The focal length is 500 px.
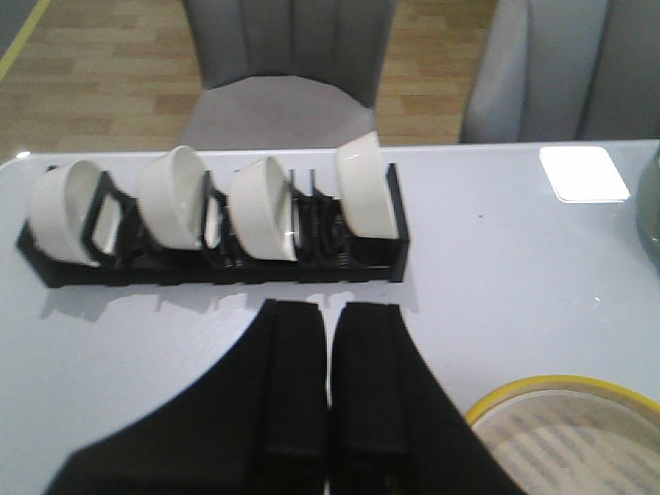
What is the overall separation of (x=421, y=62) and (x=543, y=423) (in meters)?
2.20

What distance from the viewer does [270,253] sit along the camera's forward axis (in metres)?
0.54

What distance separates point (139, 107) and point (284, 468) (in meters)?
2.24

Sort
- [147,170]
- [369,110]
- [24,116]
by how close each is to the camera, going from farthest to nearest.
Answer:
[24,116]
[369,110]
[147,170]

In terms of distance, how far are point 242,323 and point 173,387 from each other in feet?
0.30

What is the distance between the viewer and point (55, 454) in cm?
45.6

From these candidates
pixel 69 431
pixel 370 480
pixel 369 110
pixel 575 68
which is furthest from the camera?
pixel 369 110

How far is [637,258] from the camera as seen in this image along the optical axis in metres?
0.61

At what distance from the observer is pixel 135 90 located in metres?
2.19

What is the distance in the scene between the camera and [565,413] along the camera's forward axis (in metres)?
0.39

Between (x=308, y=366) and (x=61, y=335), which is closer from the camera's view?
(x=308, y=366)

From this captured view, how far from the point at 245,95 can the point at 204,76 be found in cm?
11.1

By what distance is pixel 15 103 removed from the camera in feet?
6.95

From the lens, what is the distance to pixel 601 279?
59.4 cm

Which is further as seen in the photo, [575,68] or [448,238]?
[575,68]

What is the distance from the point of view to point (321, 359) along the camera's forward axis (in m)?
0.09

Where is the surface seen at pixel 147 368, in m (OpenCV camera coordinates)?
(-0.183, 0.144, 0.510)

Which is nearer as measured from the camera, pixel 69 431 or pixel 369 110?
pixel 69 431

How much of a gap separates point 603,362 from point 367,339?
1.710 feet

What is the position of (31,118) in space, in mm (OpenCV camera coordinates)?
(-1207, -429, 2055)

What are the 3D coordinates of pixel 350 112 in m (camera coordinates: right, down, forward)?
(0.047, -0.273, 1.235)

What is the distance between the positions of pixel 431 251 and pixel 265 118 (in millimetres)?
728

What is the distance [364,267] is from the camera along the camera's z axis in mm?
568
